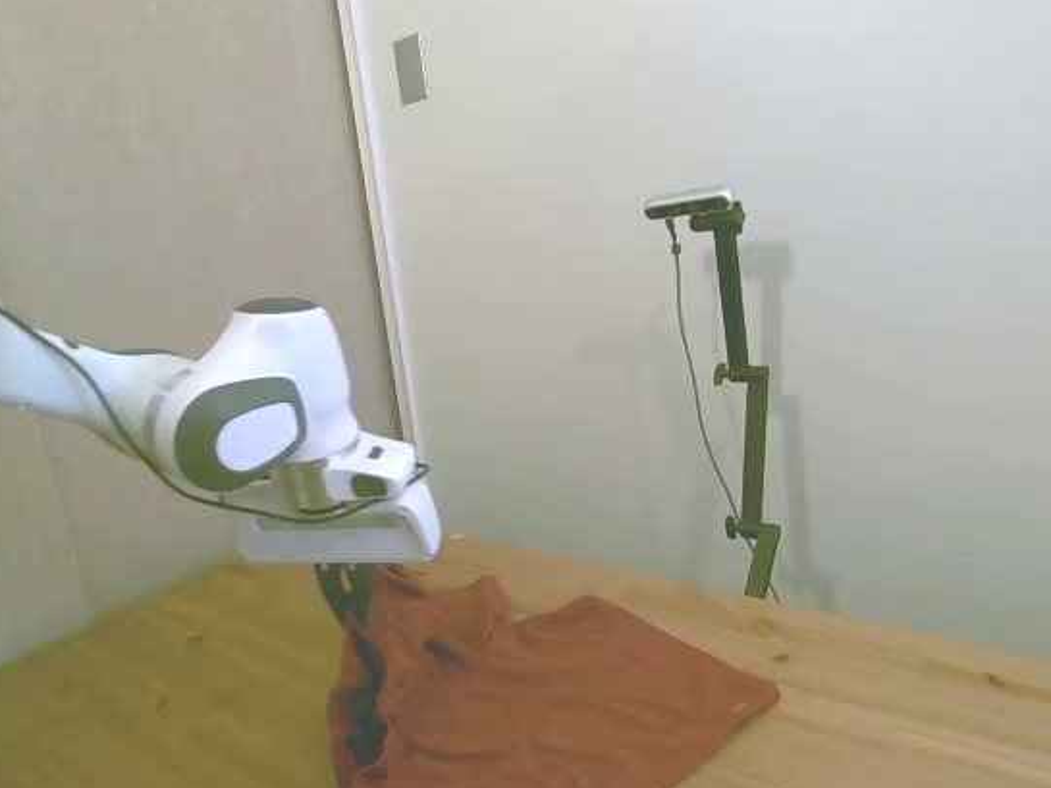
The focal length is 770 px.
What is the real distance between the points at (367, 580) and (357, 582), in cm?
1.4
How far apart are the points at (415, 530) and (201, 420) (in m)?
0.221
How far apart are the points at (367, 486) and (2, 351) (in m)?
0.294
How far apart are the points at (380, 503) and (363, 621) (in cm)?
15.6
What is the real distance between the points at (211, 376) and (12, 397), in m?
0.145
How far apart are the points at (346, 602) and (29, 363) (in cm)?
35.9
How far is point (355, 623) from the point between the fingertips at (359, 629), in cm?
2.0
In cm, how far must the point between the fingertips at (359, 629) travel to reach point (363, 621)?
2.5
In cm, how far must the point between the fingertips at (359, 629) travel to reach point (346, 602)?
4.4
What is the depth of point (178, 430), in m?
0.564
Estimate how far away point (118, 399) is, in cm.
62.9
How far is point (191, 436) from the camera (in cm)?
56.4
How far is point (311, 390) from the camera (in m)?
0.632
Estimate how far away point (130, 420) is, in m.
0.615
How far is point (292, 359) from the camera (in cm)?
61.7
